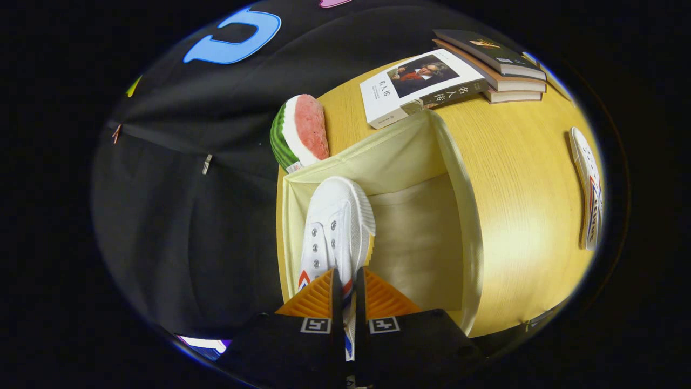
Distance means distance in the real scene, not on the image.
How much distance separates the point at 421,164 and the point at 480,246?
146 millimetres

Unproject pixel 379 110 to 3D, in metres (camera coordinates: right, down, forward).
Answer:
(0.061, -0.217, 0.320)

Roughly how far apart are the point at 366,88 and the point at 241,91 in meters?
0.499

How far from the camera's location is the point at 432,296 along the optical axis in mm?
242

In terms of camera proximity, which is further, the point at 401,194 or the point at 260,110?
the point at 260,110

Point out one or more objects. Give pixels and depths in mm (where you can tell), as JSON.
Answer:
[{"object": "open cream fabric storage box", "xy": [459, 183]}, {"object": "wooden table", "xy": [518, 162]}, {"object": "white book", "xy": [415, 86], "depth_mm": 259}, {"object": "watermelon-slice toy", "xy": [300, 132], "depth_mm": 354}, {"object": "white canvas shoe", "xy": [334, 227]}]

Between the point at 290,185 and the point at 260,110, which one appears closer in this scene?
the point at 290,185

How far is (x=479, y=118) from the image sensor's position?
0.755ft

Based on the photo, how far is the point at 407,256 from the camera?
28.7 cm

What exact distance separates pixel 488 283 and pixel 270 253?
36.12 inches

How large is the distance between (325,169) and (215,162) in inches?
33.63

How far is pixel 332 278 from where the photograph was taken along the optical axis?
0.119m

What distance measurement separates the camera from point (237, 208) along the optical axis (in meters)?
0.760

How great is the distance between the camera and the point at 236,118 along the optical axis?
0.577 meters

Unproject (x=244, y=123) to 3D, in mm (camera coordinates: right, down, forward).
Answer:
(-481, -405, 629)

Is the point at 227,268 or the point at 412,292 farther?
the point at 227,268

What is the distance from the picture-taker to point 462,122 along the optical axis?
10.00 inches

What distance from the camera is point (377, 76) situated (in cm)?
33.9
